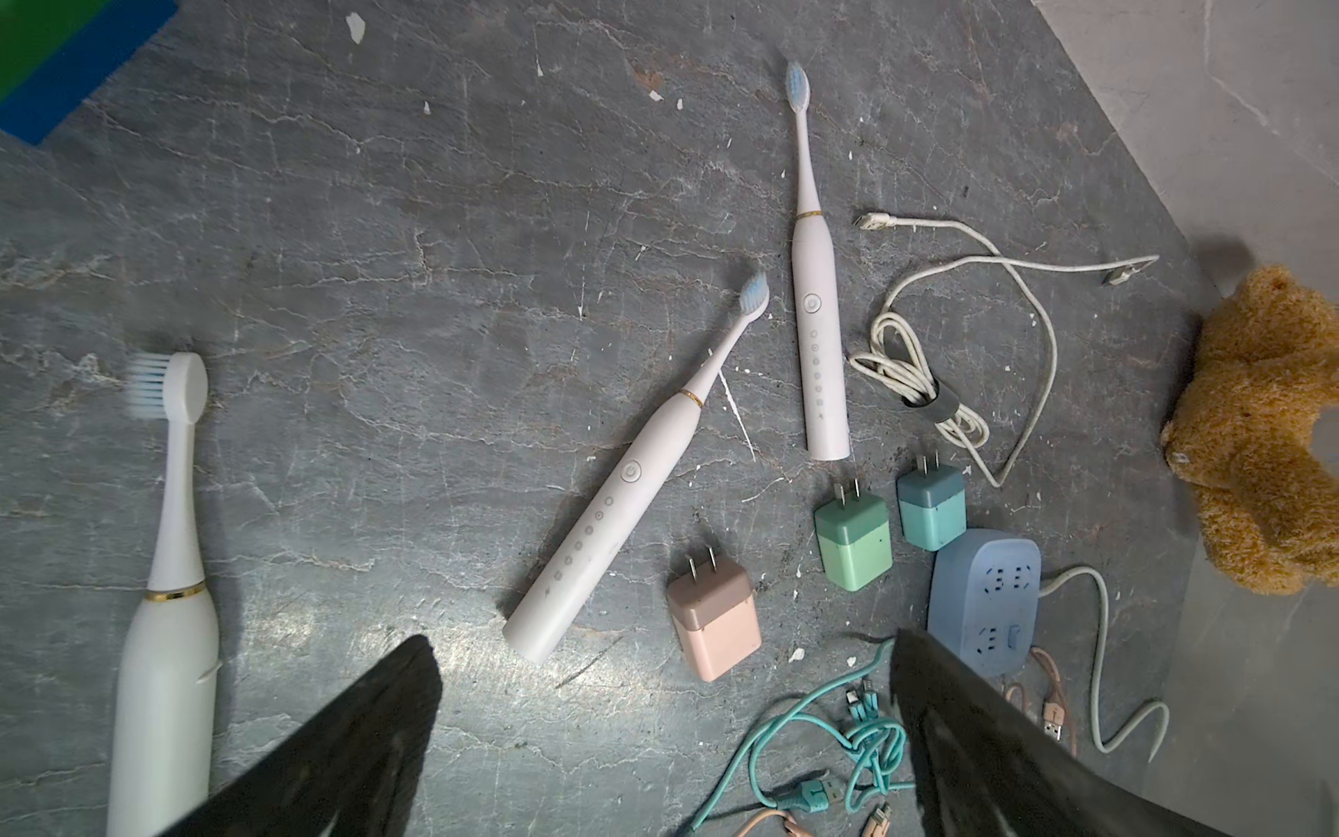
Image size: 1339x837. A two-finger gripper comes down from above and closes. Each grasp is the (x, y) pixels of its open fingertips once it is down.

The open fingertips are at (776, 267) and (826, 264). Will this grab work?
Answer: Yes

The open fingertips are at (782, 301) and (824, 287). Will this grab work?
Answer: Yes

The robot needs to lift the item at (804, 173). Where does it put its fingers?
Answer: [[766, 370], [841, 262]]

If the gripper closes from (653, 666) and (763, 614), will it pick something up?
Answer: Yes

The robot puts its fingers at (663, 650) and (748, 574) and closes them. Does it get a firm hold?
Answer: Yes

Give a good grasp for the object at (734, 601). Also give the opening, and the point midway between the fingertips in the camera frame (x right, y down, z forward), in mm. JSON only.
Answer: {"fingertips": [[651, 642], [756, 587]], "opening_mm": 70, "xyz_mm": [22, 112, 264]}

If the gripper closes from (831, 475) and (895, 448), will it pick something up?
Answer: No

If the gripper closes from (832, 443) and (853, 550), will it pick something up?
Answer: No

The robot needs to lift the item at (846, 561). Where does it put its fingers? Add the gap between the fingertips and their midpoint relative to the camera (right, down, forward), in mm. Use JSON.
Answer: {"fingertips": [[812, 598], [877, 480]], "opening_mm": 86, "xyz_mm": [117, 84, 308]}

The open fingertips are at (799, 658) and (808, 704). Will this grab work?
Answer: Yes

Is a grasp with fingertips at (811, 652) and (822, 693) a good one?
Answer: Yes

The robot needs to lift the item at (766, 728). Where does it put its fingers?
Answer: [[812, 643], [826, 698]]

